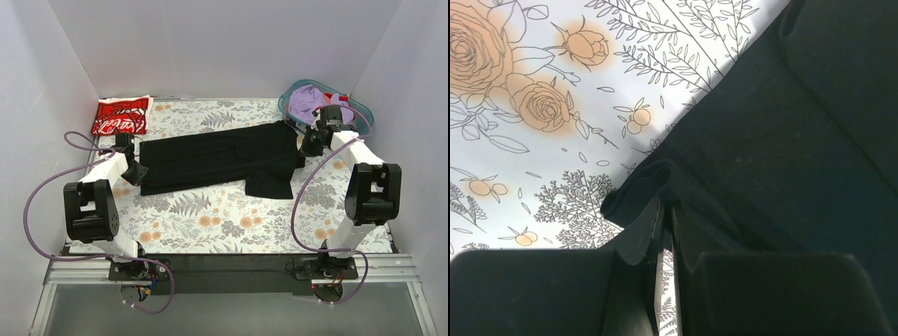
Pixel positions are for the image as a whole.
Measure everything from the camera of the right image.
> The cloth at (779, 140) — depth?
Approximately 6.7 inches
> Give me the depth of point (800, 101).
Approximately 6.3 inches
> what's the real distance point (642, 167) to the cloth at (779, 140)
Approximately 3.4 inches
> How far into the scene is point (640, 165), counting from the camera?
Approximately 6.6 inches
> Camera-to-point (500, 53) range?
Approximately 5.0 inches
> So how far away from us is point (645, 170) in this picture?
Approximately 6.4 inches
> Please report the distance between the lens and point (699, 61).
Approximately 5.6 inches
